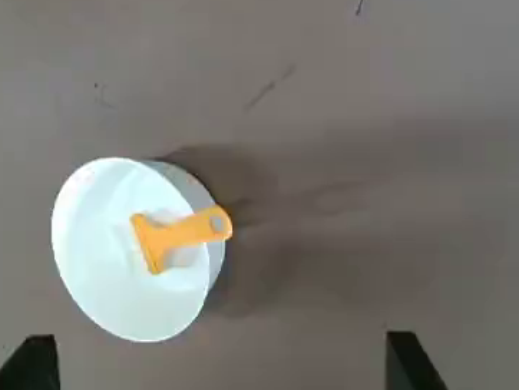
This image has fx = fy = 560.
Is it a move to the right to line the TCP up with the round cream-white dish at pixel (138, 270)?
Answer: no
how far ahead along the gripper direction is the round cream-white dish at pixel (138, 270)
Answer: 22.8 centimeters or so.
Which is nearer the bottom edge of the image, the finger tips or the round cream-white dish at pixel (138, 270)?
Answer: The finger tips are closer to the bottom edge than the round cream-white dish at pixel (138, 270).
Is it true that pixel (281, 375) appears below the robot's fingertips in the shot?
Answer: Yes.
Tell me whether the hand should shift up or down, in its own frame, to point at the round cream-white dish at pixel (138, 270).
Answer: Shift down.
